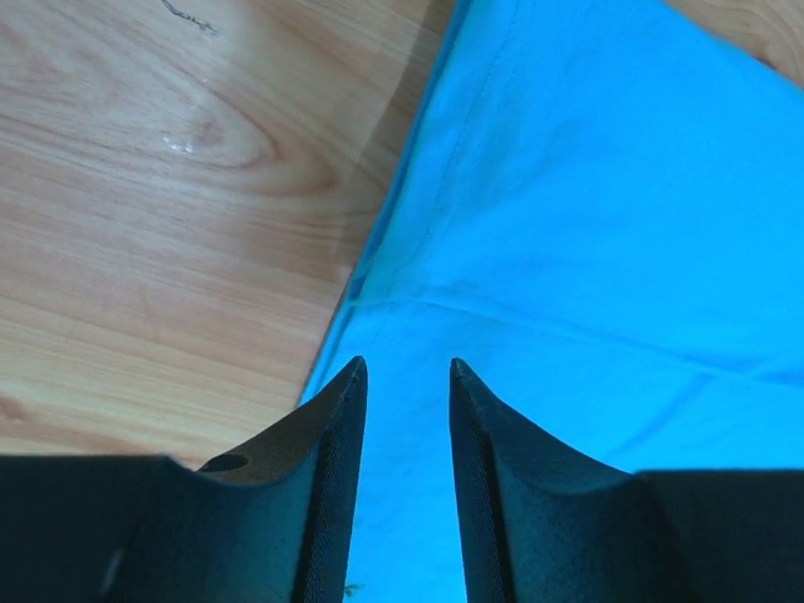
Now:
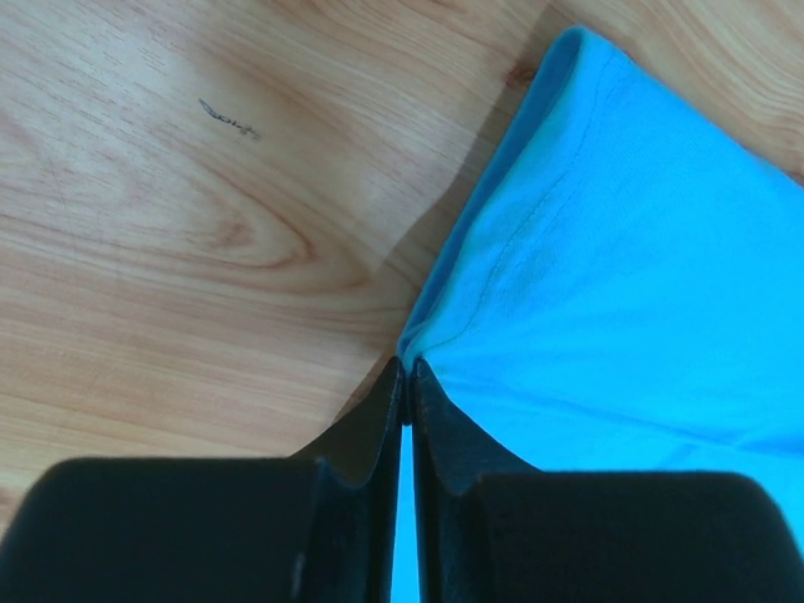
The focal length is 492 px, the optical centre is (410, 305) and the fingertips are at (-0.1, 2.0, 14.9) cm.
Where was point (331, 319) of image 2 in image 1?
[304, 223]
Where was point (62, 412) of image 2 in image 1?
[66, 321]
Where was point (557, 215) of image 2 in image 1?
[505, 89]
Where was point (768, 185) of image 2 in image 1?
[727, 65]
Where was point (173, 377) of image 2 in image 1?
[164, 285]
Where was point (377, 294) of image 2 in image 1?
[347, 197]
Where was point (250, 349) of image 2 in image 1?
[232, 256]
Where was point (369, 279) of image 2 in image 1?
[338, 181]
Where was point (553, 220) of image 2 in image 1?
[503, 95]
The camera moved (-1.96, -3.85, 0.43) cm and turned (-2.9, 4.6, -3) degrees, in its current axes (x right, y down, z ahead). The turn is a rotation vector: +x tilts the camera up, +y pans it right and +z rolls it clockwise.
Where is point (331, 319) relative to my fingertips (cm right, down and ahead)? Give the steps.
In image 1: (304, 223)
Lens distortion: small
Corrected for the turn = (304, 223) rotated by (2.9, -4.6, 3) degrees = (266, 188)
Shift in y = 188 − 319 = -131 px
Pixels from centre = 188 − 305 = -117 px
Depth = (focal length × move down − pixels from centre × move ahead) / shift = (492 × (-3.85) − (-117) × 0.43) / (-131) = (-1894.2 − (-50.31)) / (-131) = -1843.89 / (-131) = 14.1 cm
Right of the camera = (x − centre x) × depth / focal length = (331 − 410) × 14.1 / 492 = -2.3 cm
Down from the camera = (y − centre y) × depth / focal length = (319 − 305) × 14.1 / 492 = 0.4 cm
From the fingertips = (right, down, depth) − fingertips = (-2.3, 0.4, 14.1) − (-0.1, 2.0, 14.9) = (-2.2, -1.6, -0.8) cm
Would closing now pinch that exact spot? maybe
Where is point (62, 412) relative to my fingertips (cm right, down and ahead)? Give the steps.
In image 1: (66, 321)
Lens distortion: small
Corrected for the turn = (66, 321) rotated by (2.9, -4.6, 3) degrees = (4, 276)
Shift in y = 276 − 412 = -136 px
Pixels from centre = 276 − 305 = -29 px
Depth = (focal length × move down − pixels from centre × move ahead) / shift = (492 × (-3.85) − (-29) × 0.43) / (-136) = (-1894.2 − (-12.47)) / (-136) = -1881.73 / (-136) = 13.8 cm
Right of the camera ≈ -9.9 cm
Down from the camera ≈ 3.1 cm
From the fingertips = (right, down, depth) − fingertips = (-9.9, 3.1, 13.8) − (-0.1, 2.0, 14.9) = (-9.8, 1.1, -1.1) cm
Would closing now pinch that exact spot? no
